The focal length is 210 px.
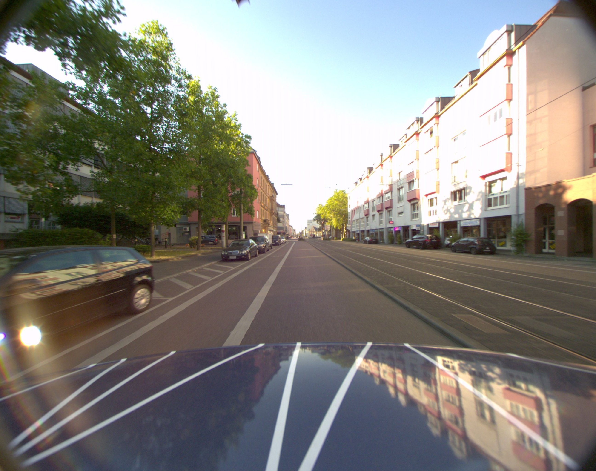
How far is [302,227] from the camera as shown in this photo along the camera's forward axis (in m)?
76.5

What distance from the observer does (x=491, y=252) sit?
16.6 metres

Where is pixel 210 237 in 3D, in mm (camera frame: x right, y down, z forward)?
(-14211, 0, 33534)

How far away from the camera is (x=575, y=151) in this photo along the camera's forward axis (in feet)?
51.2

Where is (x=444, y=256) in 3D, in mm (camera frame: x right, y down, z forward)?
(9568, 1225, 13748)

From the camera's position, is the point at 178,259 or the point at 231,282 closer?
the point at 231,282

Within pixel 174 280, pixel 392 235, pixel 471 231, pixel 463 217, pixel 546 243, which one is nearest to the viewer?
pixel 174 280

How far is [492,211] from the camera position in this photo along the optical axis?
18.3 meters

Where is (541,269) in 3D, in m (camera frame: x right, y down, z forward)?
(9.92, 1.30, 8.56)

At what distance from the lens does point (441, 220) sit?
2482 cm

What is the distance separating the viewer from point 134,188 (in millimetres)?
13386

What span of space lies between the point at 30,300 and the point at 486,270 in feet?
39.3

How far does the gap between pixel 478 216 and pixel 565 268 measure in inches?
659

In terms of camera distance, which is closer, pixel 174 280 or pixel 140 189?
pixel 174 280

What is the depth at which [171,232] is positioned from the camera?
33784 millimetres

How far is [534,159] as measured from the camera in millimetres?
15578

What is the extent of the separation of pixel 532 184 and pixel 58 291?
24.2m

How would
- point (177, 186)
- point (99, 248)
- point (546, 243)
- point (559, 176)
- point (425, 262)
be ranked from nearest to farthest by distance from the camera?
1. point (425, 262)
2. point (177, 186)
3. point (99, 248)
4. point (559, 176)
5. point (546, 243)

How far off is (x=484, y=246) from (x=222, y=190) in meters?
22.7

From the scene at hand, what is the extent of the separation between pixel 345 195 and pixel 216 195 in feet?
212

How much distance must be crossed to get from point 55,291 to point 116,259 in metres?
0.97

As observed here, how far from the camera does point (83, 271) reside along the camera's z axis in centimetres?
362

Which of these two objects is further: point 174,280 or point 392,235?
point 392,235
